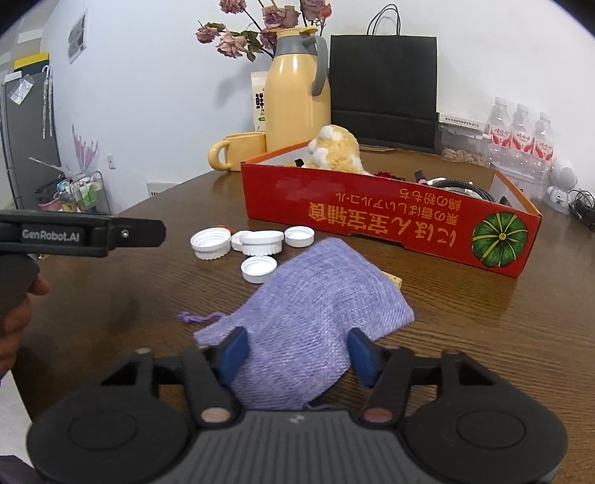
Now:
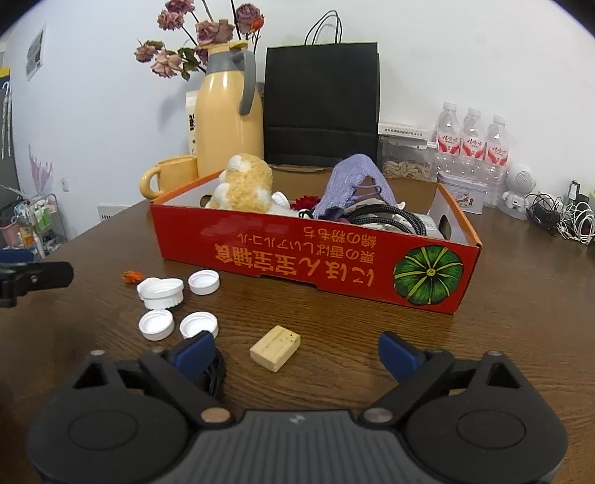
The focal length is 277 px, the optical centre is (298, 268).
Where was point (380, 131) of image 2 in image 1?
[441, 120]
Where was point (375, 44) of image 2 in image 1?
[434, 38]
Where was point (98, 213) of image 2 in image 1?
[147, 190]
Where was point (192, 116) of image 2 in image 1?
[258, 95]
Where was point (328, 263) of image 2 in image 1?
[417, 223]
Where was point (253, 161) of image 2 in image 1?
[344, 132]
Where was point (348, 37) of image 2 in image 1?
[407, 30]
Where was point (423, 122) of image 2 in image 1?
[477, 114]
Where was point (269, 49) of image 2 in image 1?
[332, 37]
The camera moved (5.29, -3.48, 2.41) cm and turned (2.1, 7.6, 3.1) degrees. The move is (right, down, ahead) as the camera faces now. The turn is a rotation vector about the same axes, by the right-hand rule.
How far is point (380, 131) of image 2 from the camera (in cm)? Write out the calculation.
In image 1: (441, 120)
Lens distortion: too large to triangulate
Depth: about 45.1 cm
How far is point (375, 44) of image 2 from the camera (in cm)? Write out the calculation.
In image 1: (434, 38)
Lens distortion: too large to triangulate
Depth: about 39.1 cm
